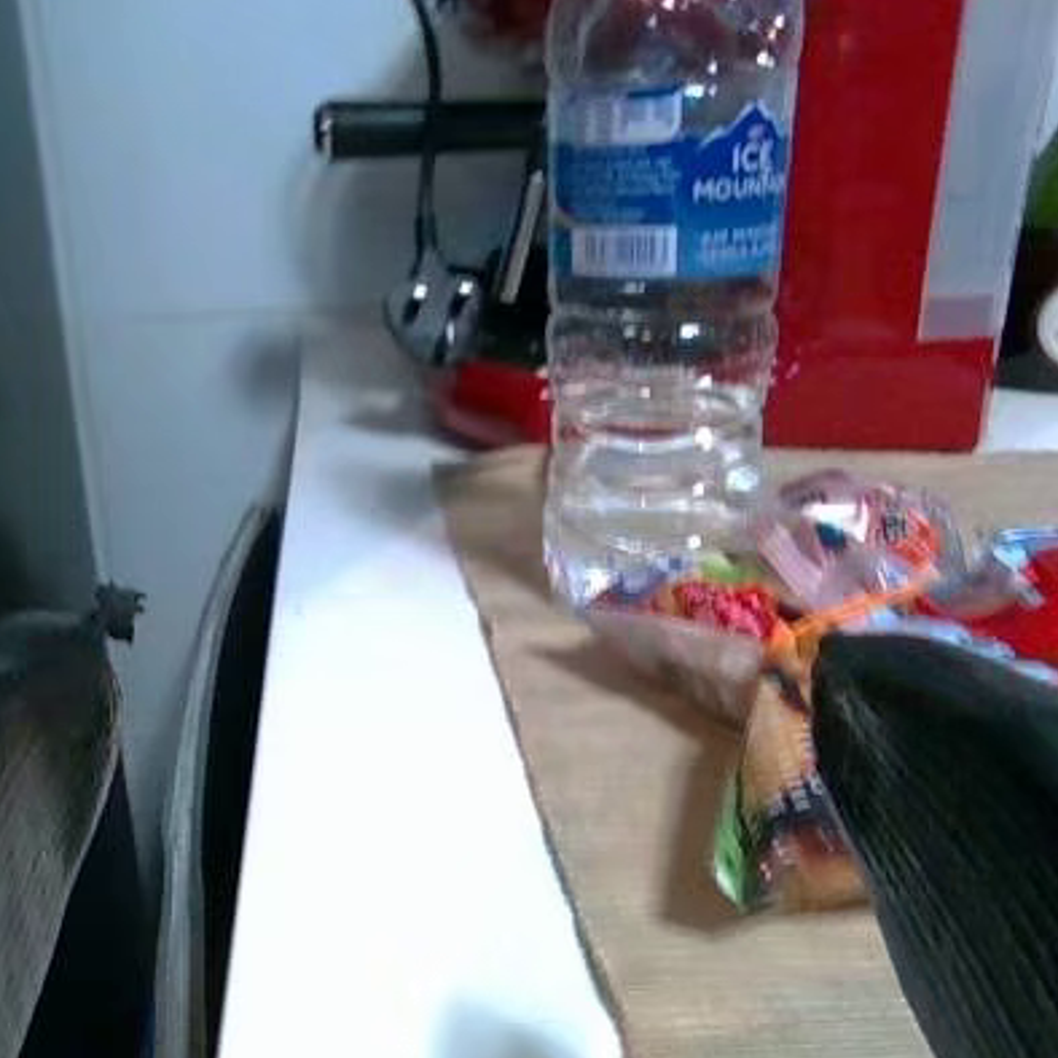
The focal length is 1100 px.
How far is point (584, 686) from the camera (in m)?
0.285
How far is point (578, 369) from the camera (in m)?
0.304
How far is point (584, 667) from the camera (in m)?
0.295
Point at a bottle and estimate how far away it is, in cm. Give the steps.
Position in the image: (672, 46)
Opposite edges: (551, 256), (777, 256)
Span in pixels = 777 − 551 = 226 px
True span ≈ 5.8 cm
Distance from the camera = focal length × true span / span in pixels = 1100 × 5.8 / 226 = 28.2 cm
